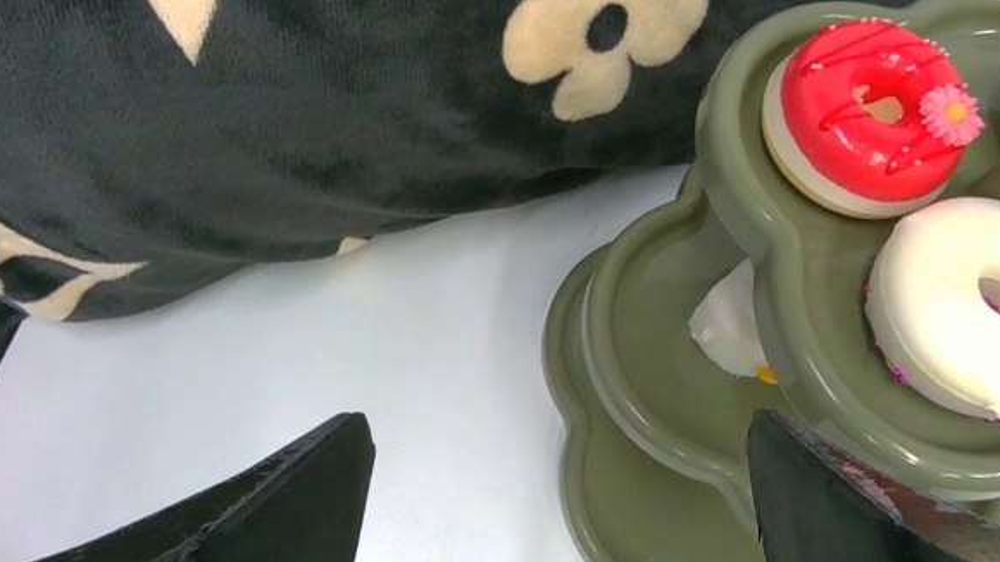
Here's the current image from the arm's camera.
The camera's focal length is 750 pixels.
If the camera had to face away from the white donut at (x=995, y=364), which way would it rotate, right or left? left
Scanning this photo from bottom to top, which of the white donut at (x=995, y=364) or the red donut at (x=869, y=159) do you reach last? the red donut
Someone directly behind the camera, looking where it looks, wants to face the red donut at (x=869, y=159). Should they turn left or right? right
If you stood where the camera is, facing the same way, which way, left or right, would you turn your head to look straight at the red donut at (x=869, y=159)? right
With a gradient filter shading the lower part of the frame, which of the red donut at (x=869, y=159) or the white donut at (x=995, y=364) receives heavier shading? the white donut
